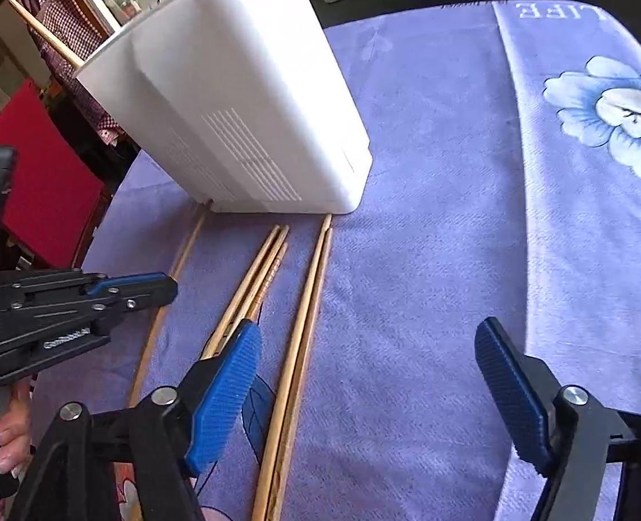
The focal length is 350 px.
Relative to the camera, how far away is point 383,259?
7.50 inches

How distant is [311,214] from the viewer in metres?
0.228

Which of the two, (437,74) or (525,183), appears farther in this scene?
(437,74)

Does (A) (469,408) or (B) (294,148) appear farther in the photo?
(B) (294,148)

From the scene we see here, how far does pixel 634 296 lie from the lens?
0.118 meters

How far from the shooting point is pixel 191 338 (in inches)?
8.77

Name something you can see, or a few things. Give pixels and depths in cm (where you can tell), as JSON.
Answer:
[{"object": "red chair", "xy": [48, 181]}, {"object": "holder", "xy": [230, 102], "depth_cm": 14.6}]

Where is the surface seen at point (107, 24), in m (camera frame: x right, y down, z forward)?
(-0.733, -0.740, 0.795)

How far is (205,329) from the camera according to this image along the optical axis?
0.222m

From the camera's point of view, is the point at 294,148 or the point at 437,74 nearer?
the point at 294,148

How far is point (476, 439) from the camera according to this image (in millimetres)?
127

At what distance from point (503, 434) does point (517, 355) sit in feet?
0.220

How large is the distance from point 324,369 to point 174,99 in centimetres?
15.7

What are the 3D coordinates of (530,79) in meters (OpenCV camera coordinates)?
(0.159, -0.139, 0.208)

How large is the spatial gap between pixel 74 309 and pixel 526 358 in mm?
188

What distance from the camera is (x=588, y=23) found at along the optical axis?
0.213m

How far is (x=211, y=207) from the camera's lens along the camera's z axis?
268 mm

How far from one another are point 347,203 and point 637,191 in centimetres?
17.8
